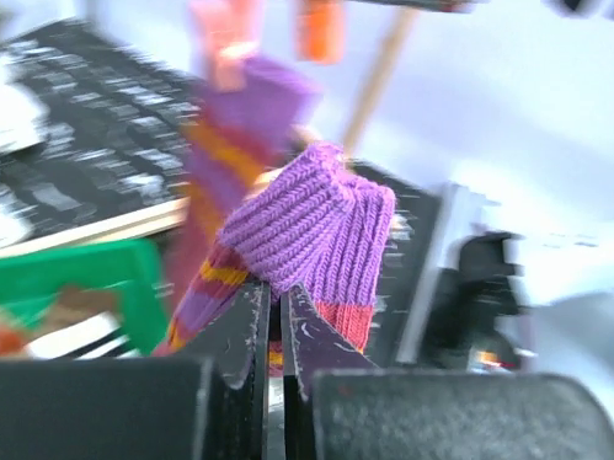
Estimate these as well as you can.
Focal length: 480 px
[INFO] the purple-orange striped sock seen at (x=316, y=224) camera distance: 122 mm
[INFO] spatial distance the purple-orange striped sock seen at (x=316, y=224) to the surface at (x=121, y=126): 640 mm
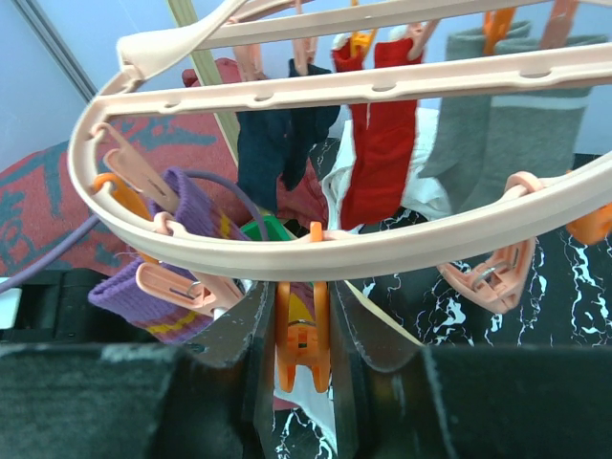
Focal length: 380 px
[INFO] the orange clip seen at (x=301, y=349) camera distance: 128 mm
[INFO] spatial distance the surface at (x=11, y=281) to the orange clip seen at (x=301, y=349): 256 mm
